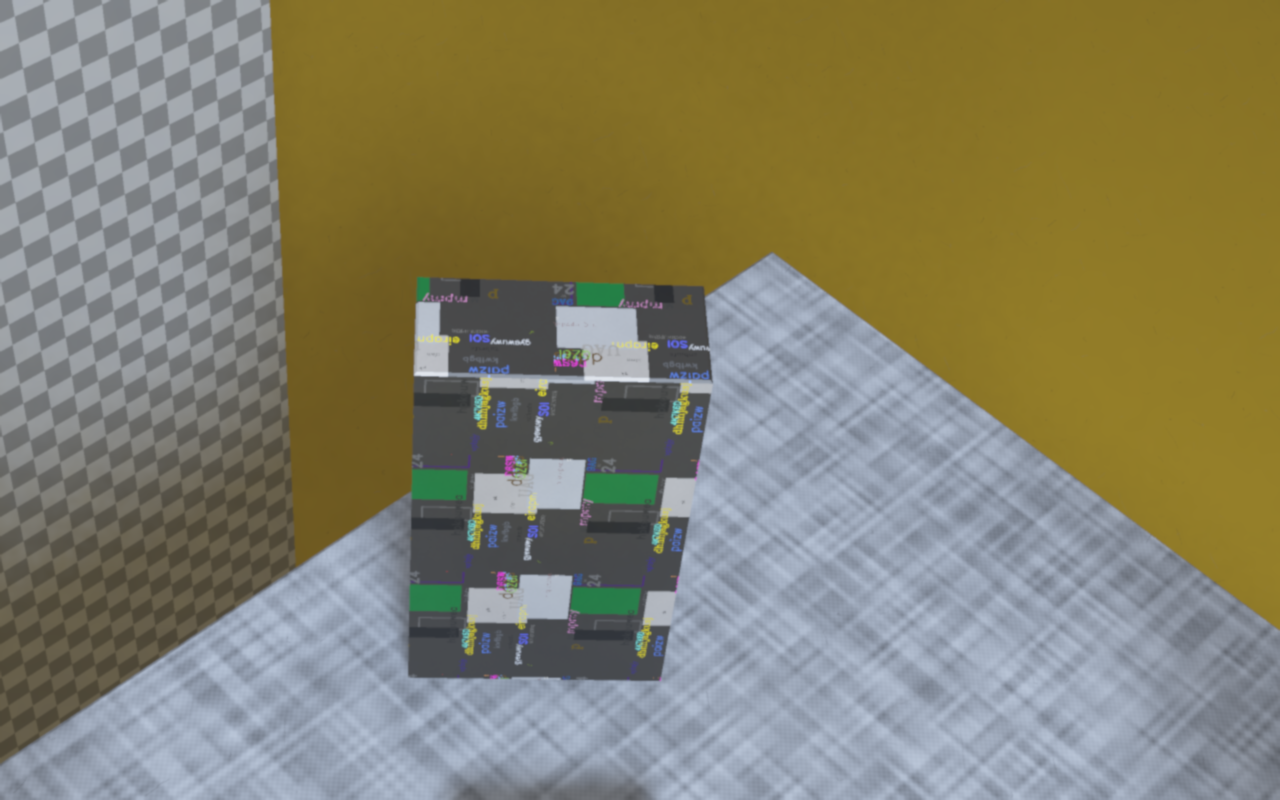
<question>The box near (552, 475) is how far from the camera? [inches] Tell me briefly.</question>
<answer>26.1 inches from the camera.</answer>
<question>So which is further, the spot at pixel (103, 106) or the spot at pixel (423, 593)? Tell me briefly.</question>
<answer>the spot at pixel (103, 106)</answer>
<question>What distance is the spot at pixel (560, 341) from the camera at? [inches] Tell me briefly.</question>
<answer>About 25.1 inches.</answer>
<question>Are the camera and the spot at pixel (417, 497) separated by more than 20 inches?</question>
<answer>yes</answer>
<question>Find out if the spot at pixel (404, 456) is farther than 100 inches from the camera</question>
<answer>no</answer>
<question>So which is further, the spot at pixel (627, 470) or the spot at pixel (167, 25)? Answer in a sentence.</question>
<answer>The spot at pixel (167, 25) is the farther one.</answer>
<question>What's the distance between the spot at pixel (627, 470) and the spot at pixel (560, 341)? [inches] Tell me briefly.</question>
<answer>Just about 2.0 inches.</answer>
